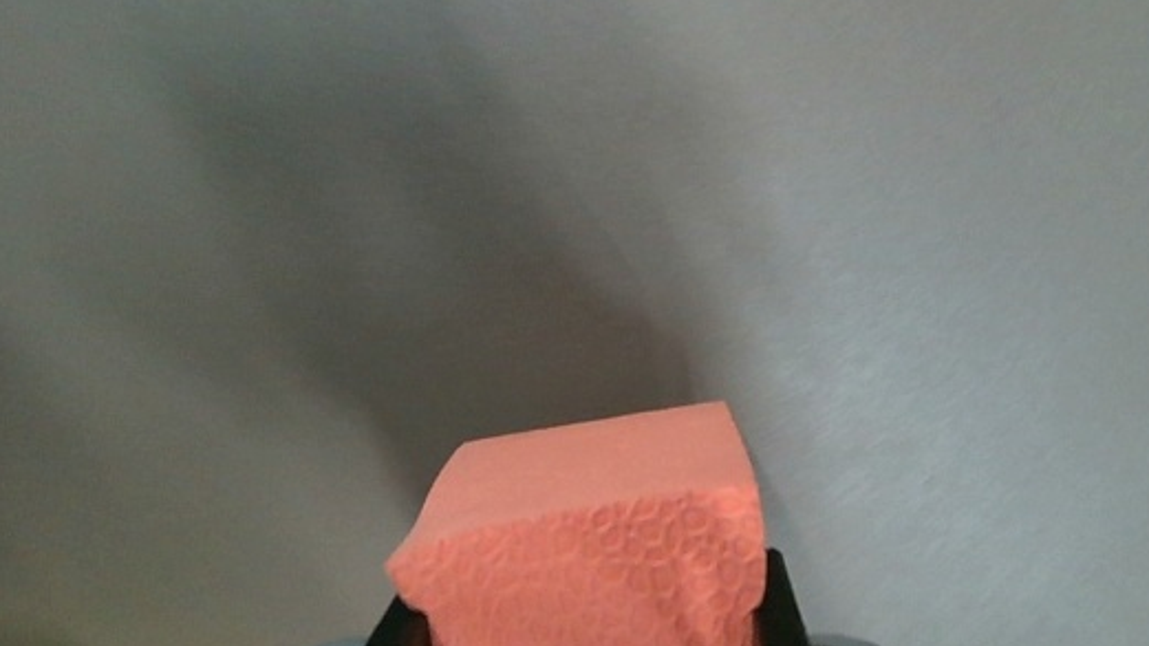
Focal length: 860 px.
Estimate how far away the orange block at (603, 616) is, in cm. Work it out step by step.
Physical span ≈ 5.3 cm
Endpoints: (433, 642), (762, 592)
Span in pixels = sqrt((762 - 433)^2 + (642 - 592)^2) = 333 px
Distance from the camera = focal length * physical span / span in pixels = 860 * 5.3 / 333 = 13.7 cm
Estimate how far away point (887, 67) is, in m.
0.204
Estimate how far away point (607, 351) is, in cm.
21.1
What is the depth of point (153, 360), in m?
0.213
